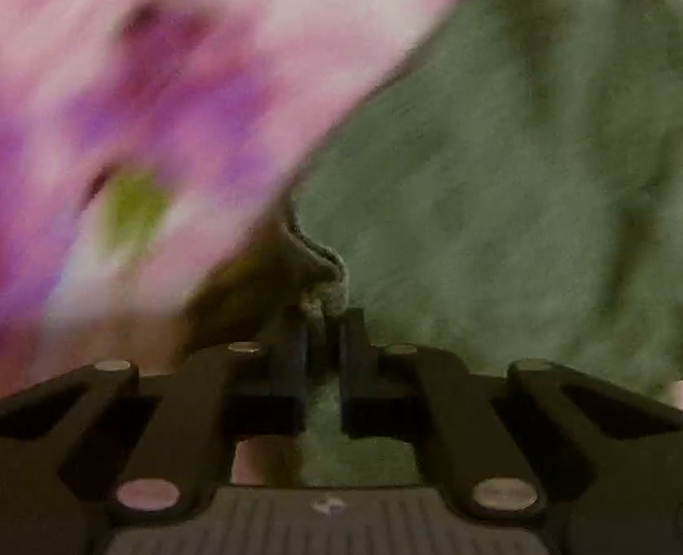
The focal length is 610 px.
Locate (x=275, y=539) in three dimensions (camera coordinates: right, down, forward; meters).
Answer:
(-0.007, 0.028, 0.061)

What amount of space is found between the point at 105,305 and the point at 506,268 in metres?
0.167

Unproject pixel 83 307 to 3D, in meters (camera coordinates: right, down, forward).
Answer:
(-0.066, 0.009, 0.147)

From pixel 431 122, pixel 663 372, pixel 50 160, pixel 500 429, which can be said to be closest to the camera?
pixel 500 429

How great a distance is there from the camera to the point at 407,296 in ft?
0.708

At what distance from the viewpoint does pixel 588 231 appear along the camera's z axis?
0.291 metres

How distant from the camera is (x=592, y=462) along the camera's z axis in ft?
0.232

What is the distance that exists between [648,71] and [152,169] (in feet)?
0.931

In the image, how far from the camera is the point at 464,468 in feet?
0.236

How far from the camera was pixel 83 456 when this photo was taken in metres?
0.076

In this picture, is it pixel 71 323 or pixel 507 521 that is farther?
pixel 71 323

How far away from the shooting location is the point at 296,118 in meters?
0.178

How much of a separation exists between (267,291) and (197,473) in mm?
113

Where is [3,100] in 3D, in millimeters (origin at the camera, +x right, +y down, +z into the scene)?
(-79, -39, 122)

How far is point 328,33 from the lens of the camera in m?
0.179

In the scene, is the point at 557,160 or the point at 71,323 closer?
the point at 71,323

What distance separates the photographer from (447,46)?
0.213m

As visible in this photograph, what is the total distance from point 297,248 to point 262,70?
54 millimetres

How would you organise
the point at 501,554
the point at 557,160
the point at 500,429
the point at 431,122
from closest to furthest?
the point at 501,554 < the point at 500,429 < the point at 431,122 < the point at 557,160

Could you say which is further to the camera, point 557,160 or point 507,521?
point 557,160

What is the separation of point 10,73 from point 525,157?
20.3cm

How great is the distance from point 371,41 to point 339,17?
0.050 ft

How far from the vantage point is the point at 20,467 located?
0.217 feet
